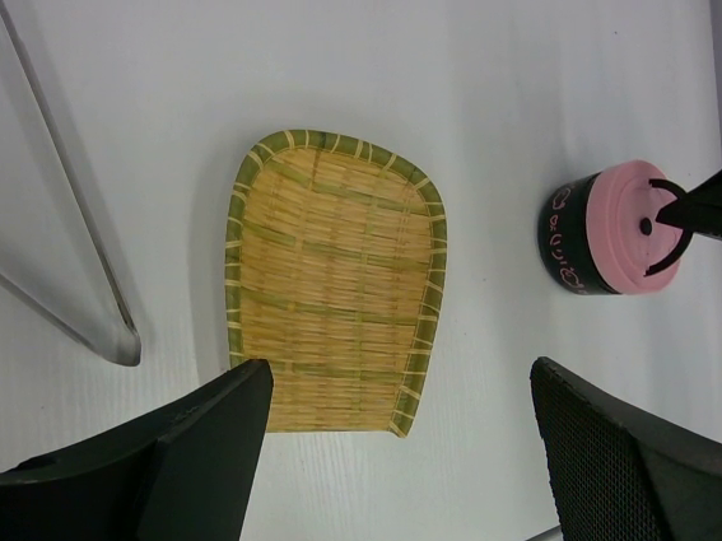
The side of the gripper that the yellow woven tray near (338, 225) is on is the left.
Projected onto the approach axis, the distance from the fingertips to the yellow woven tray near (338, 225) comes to 205 mm.
